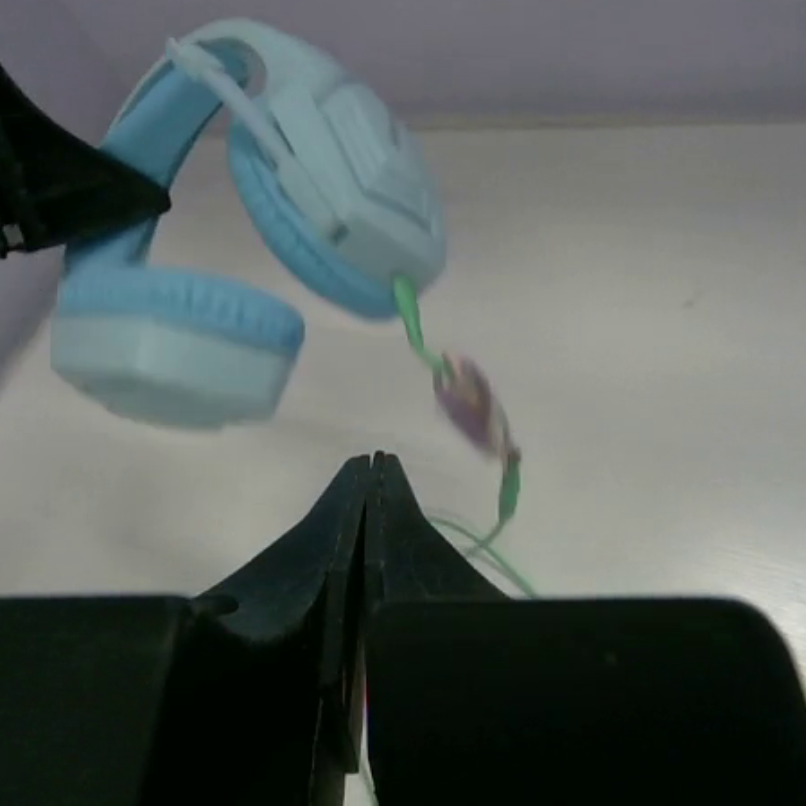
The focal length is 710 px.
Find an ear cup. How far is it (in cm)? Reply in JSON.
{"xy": [313, 259], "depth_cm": 26.1}
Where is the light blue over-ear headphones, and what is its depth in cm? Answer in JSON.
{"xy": [169, 347], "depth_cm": 24.2}
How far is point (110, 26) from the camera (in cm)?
78.8
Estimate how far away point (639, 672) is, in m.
0.031
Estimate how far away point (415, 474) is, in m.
0.507
